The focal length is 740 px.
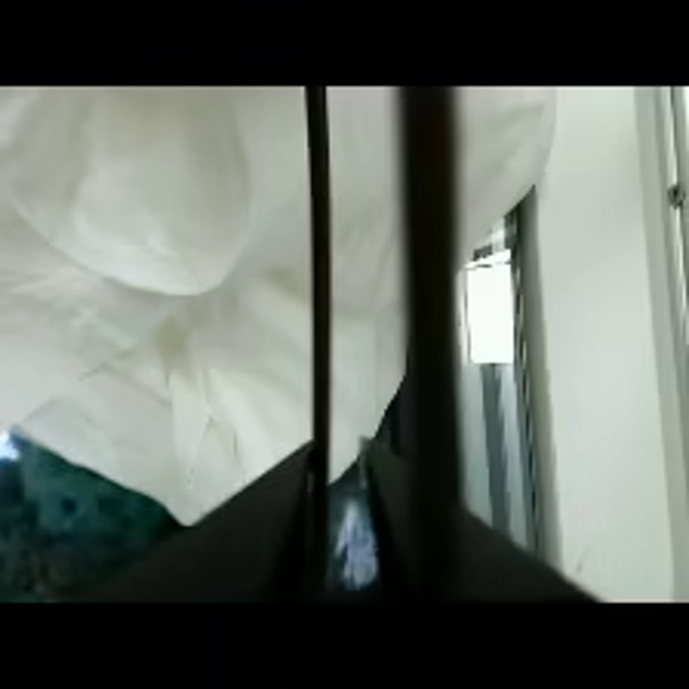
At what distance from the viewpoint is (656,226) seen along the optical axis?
0.352 metres

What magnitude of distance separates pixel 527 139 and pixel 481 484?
15.0 cm

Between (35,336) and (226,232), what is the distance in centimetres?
7.9

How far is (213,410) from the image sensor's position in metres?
0.272

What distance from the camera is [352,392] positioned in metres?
0.280

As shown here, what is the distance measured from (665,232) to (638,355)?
0.062 m

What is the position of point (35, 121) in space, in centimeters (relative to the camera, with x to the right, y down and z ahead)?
(-10.1, -8.3, 26.1)

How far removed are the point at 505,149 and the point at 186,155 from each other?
13.2 cm

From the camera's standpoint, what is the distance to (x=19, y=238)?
265mm

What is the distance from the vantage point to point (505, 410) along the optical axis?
328 mm

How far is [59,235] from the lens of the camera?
268 millimetres

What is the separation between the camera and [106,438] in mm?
274

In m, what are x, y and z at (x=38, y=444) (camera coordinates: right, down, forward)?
(-0.104, 0.032, 0.271)

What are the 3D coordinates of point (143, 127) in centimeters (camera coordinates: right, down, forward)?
(-6.5, -8.3, 26.9)

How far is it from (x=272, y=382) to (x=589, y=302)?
0.160 m

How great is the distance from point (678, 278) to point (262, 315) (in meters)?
0.206

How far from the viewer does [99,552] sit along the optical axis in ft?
0.911

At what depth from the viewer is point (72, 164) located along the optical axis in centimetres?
26.7
